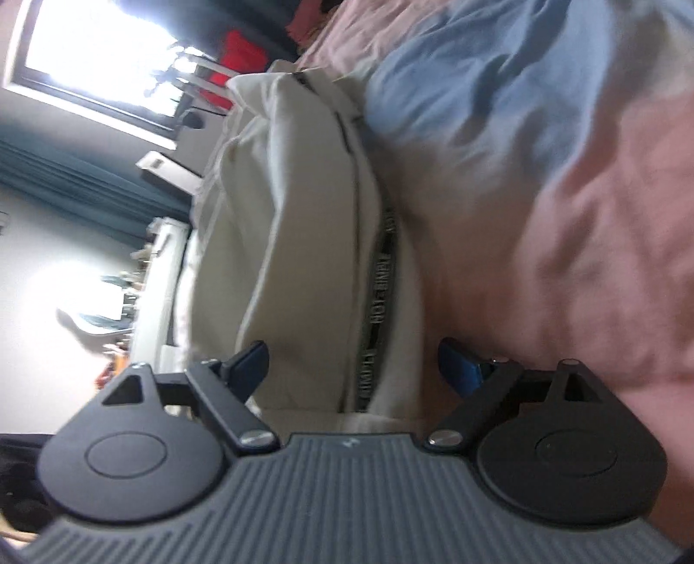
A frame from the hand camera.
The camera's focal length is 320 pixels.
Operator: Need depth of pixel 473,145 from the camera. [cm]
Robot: About 17.0 cm from the camera.
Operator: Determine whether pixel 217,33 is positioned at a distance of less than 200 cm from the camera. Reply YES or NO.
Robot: YES
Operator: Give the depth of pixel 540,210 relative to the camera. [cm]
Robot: Maybe 13.0 cm.
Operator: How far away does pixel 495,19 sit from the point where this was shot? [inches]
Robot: I'd estimate 7.0 in.
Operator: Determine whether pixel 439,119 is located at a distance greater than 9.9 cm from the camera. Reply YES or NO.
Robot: YES
